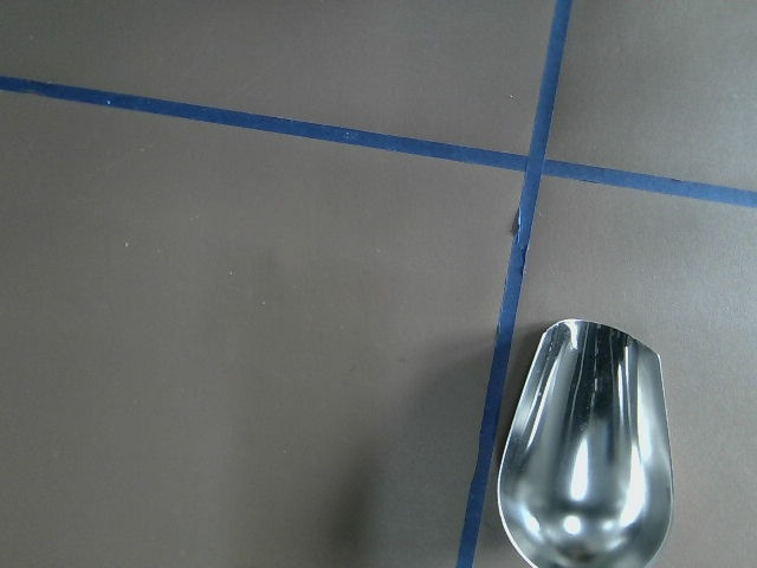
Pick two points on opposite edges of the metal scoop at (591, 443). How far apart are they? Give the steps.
Actual size ~ 9.7 cm
Opposite edges: (505, 443), (668, 443)
Size in pixels = 668 - 505 = 163 px
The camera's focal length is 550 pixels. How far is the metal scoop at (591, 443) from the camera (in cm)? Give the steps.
Distance from the camera = focal length * actual size / size in pixels = 550 * 9.7 / 163 = 32.7 cm
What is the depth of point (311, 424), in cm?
36.3
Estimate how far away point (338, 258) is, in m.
0.363
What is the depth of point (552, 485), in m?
0.329
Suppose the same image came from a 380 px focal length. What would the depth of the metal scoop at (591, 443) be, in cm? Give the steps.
Distance from the camera = focal length * actual size / size in pixels = 380 * 9.7 / 163 = 22.6 cm
